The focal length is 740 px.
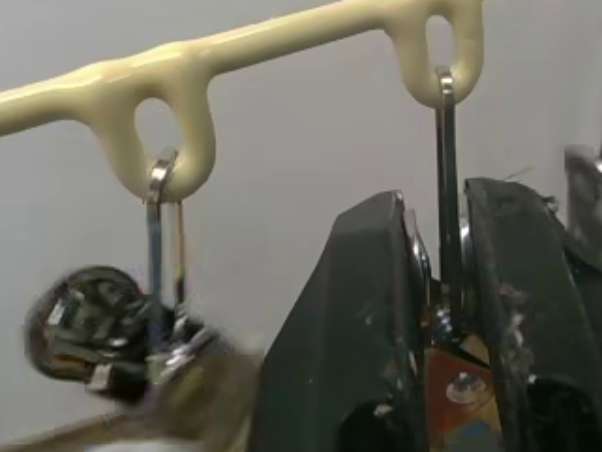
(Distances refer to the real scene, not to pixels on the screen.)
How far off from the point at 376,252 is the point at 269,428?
2.7cm

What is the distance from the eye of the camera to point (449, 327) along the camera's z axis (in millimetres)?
100

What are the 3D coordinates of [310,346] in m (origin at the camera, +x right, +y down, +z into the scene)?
(0.001, 0.012, 0.075)

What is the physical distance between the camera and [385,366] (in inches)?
2.78

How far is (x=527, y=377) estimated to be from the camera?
2.58 inches

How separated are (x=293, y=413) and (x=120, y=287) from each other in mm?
44

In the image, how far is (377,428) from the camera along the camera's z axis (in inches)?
2.62

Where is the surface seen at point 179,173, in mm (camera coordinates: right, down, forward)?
(-19, -8, 118)

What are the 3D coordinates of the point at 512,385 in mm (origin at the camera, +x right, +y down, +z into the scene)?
(20, 15, 67)

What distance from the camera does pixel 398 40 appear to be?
0.380ft

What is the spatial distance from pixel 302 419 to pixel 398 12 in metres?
0.068

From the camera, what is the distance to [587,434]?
6.2 cm

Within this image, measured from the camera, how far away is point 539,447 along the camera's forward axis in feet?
0.210

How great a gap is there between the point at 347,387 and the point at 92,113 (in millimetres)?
60

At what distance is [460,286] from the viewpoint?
3.86 inches

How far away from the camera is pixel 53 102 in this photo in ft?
0.351
